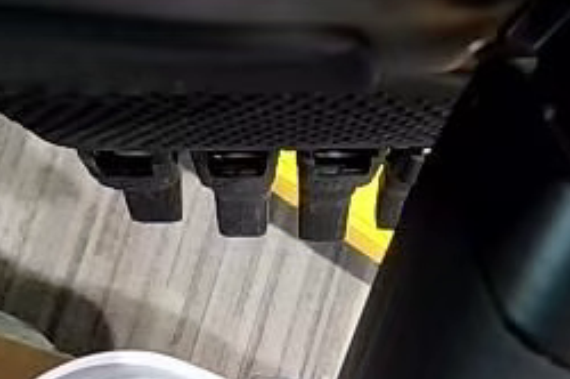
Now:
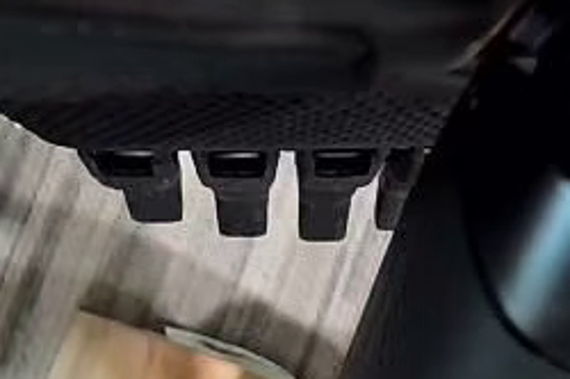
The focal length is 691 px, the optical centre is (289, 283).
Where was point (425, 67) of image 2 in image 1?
on the gripper
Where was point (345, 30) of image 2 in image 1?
on the gripper
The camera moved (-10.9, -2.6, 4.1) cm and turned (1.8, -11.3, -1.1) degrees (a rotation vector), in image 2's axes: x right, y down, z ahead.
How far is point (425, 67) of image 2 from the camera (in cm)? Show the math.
Match in image 1: it moves with the camera, so can't triangulate
Depth ~ 6.2 cm
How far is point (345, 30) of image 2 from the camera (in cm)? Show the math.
Match in image 1: it moves with the camera, so can't triangulate
Depth ~ 5.7 cm
